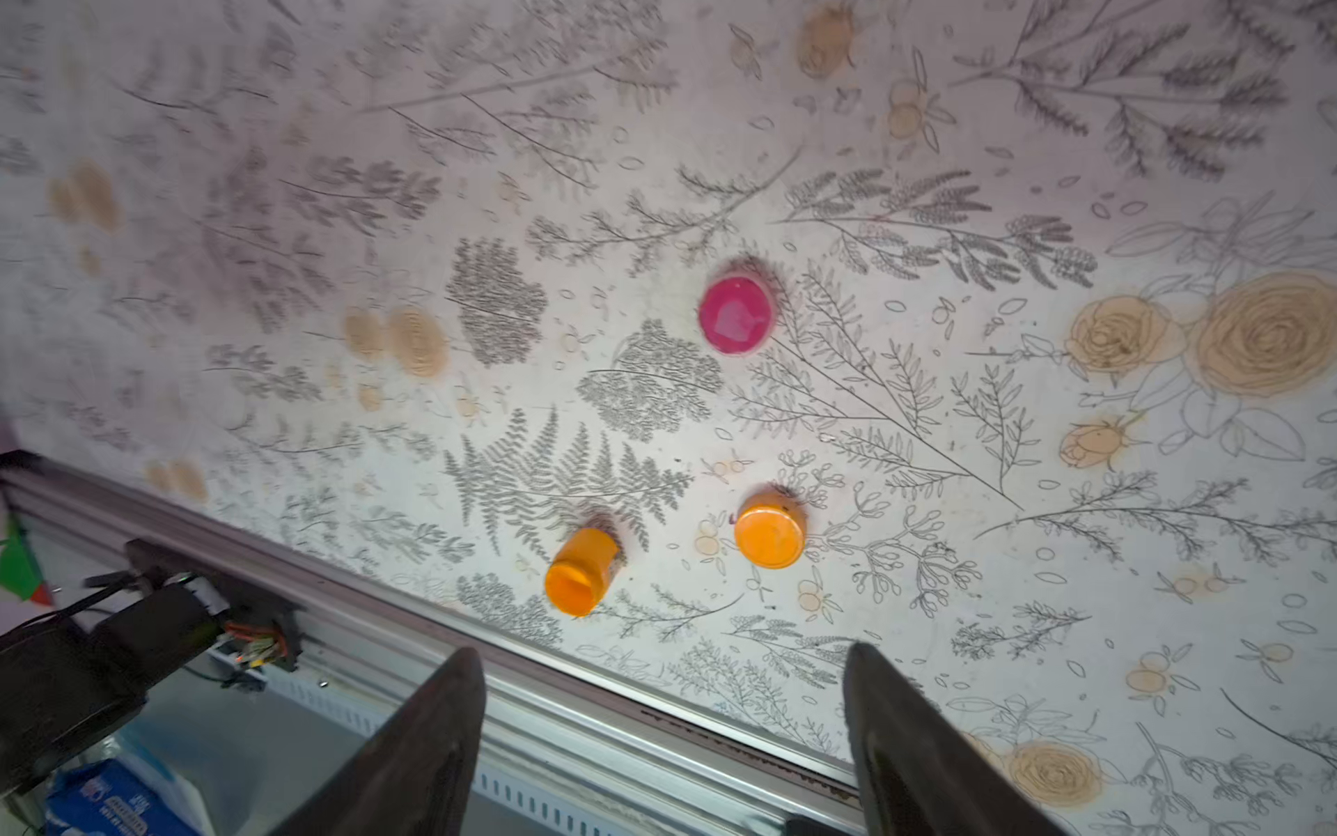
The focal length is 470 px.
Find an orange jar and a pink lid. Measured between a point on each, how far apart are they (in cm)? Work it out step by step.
Orange jar: pixel (578, 579), depth ≈ 24.2 cm
Pink lid: pixel (735, 311), depth ≈ 19.8 cm
Difference across the image ≈ 14.1 cm
Depth difference = 24.2 − 19.8 = 4.4 cm
Distance = √(difference across the image² + depth difference²) = √(14.1² + 4.4²) = 14.8 cm
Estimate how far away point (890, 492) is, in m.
0.212
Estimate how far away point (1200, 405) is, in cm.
16.8
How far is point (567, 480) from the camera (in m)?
0.266
